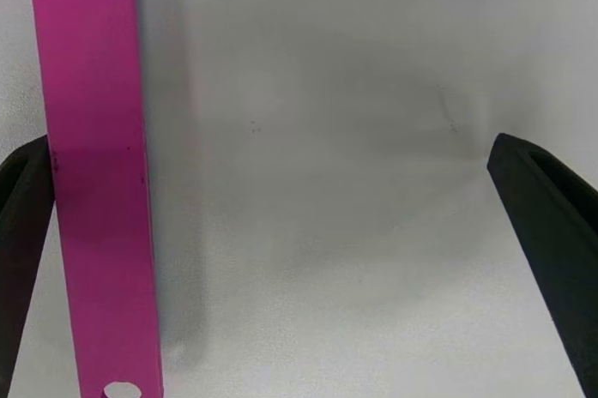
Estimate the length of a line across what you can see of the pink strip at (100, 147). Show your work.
True size ≈ 1.9 cm
Edge pixels: (51, 151), (144, 144)
Size in the image = √((144 - 51)² + (151 - 144)²) = 93 px
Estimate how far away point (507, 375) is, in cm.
14.7
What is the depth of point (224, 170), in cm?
13.1
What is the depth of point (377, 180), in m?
0.131
